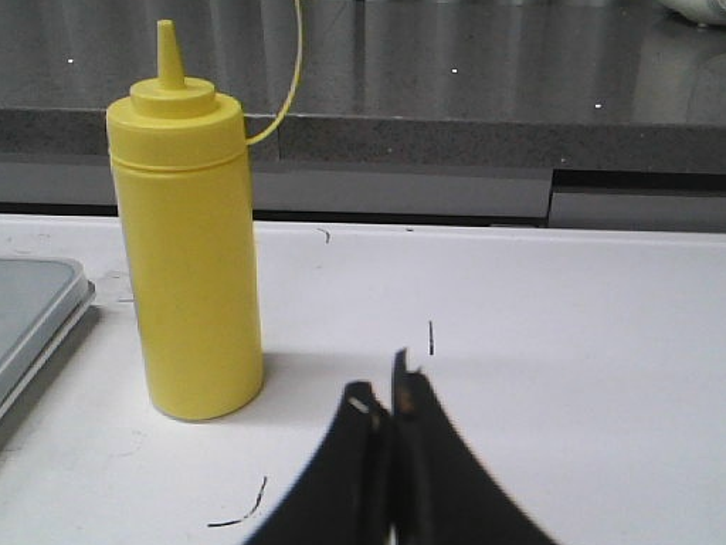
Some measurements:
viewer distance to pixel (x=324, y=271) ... 52 cm
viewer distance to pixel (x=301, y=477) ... 8 cm
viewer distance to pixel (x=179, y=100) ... 31 cm
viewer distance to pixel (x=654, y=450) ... 36 cm
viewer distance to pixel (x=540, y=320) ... 47 cm
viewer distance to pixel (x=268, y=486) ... 34 cm
